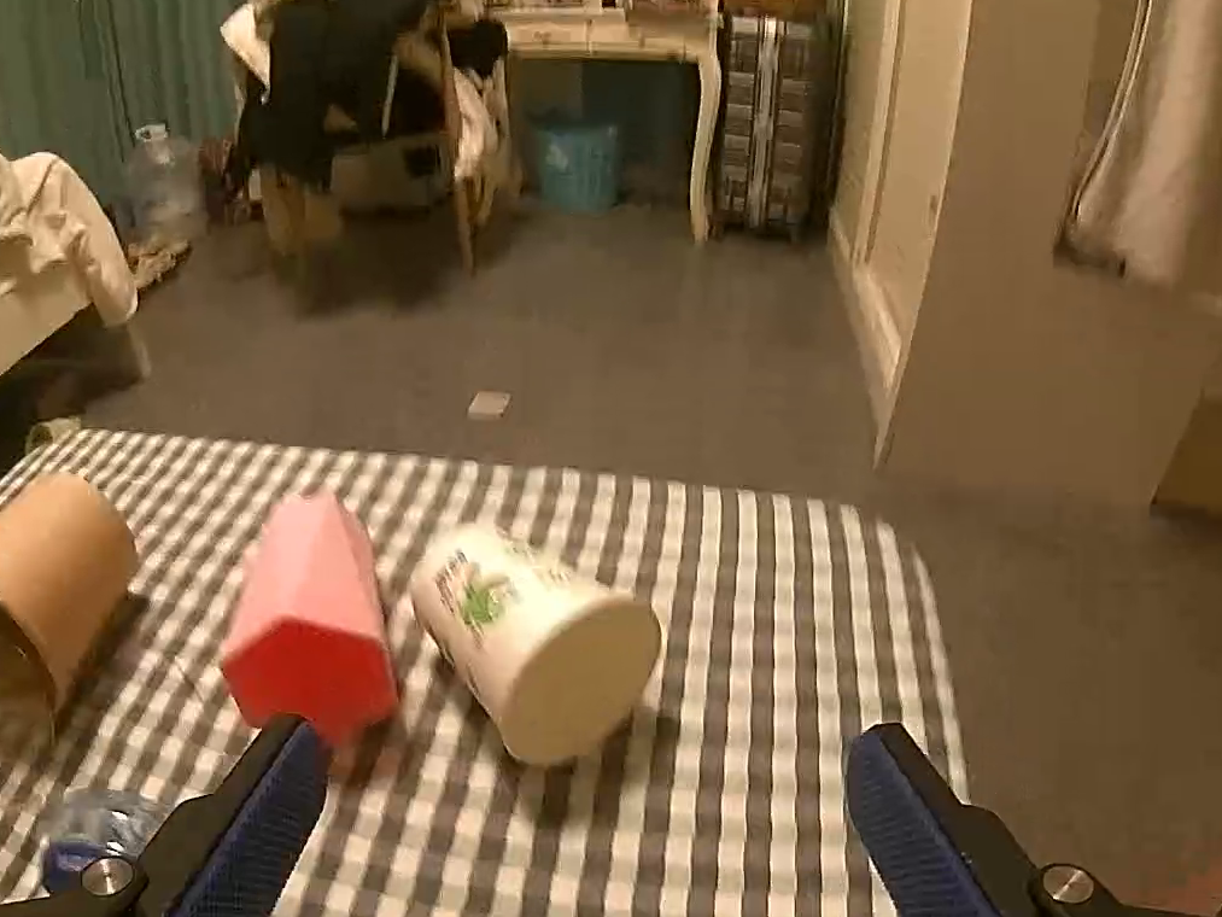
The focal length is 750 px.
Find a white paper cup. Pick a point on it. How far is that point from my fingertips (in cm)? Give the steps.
Where the fingertips would meet: at (594, 726), depth ≈ 12.9 cm
White paper cup: at (560, 652), depth ≈ 23.9 cm
Ahead = object depth - fingertip depth = 23.9 - 12.9 = 11.0 cm
Right of the fingertips ≈ -1.0 cm
Down from the fingertips ≈ 0.6 cm
Straight-line distance = √(ahead² + right² + down²) = √(11.0² + (-1.0)² + 0.6²) = 11.1 cm
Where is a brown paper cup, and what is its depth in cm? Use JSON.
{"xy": [23, 597], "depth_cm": 23.4}
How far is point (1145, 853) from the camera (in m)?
0.69
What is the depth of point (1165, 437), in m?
1.08
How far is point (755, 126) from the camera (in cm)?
190.1
